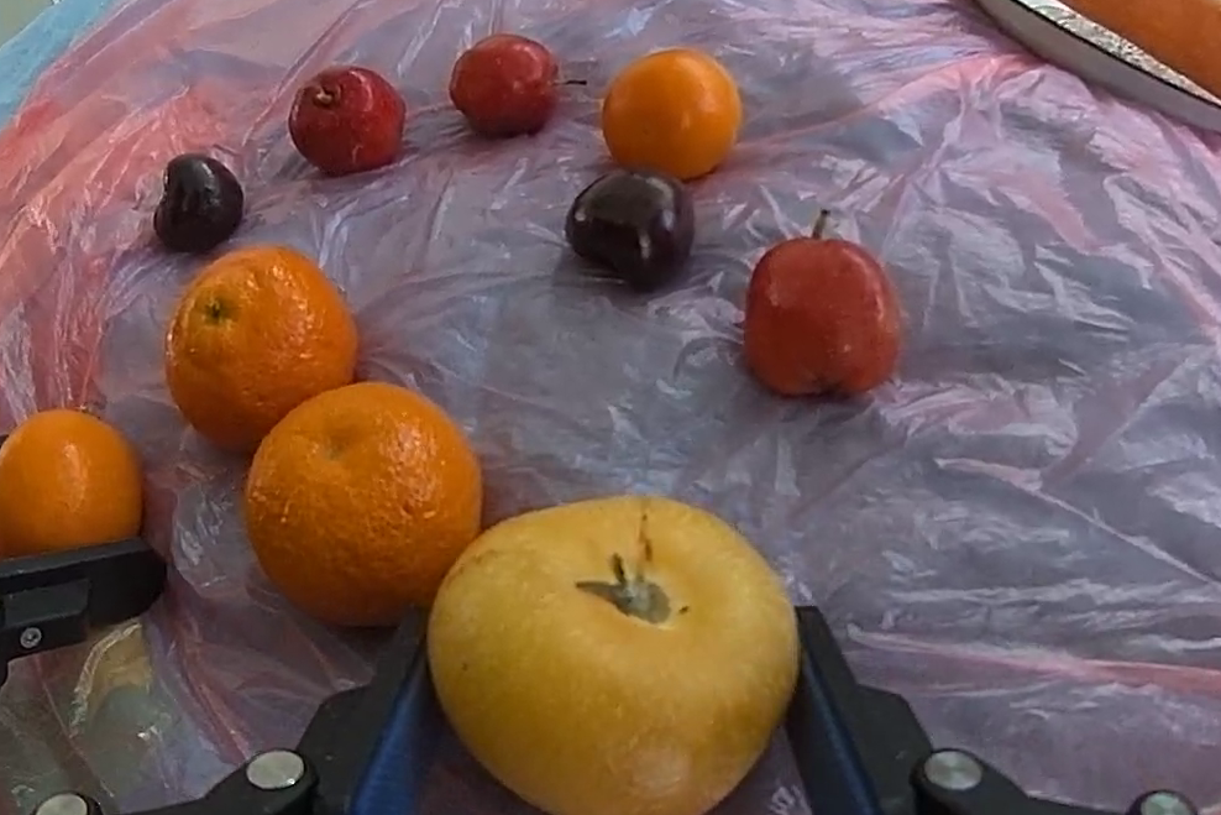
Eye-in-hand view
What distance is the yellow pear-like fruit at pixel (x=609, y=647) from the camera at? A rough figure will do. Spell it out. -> nine centimetres
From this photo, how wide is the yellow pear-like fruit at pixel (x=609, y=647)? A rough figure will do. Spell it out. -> five centimetres
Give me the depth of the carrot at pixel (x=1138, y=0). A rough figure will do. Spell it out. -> twenty-three centimetres
